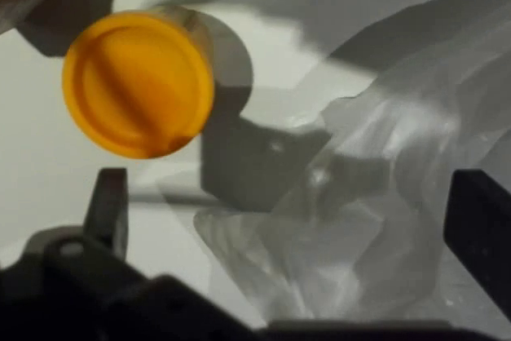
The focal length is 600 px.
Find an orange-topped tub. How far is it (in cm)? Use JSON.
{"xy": [139, 84], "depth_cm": 19.7}
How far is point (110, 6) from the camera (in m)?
0.247
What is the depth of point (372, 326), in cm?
9.7
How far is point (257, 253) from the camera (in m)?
0.214
